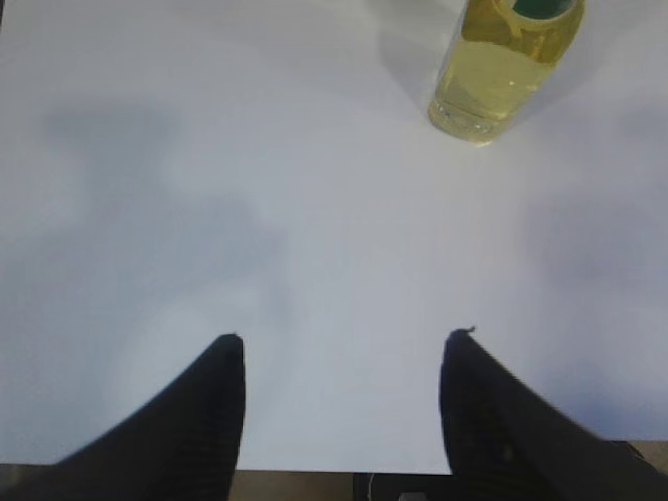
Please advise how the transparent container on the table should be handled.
Grip it gently around its sides and keep it upright so that it does not tip or slip.

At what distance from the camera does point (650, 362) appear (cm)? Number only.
36.5

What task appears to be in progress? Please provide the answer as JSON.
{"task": "approaching a container on a table, possibly to grasp it", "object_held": false}

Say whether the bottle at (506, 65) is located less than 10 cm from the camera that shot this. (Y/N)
N.

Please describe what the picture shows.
The picture shows a pale tabletop viewed from above, with a clear container of yellowish liquid near the top edge and two dark, blurred gripper fingers in the foreground.

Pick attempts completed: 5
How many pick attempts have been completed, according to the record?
5 pick attempts

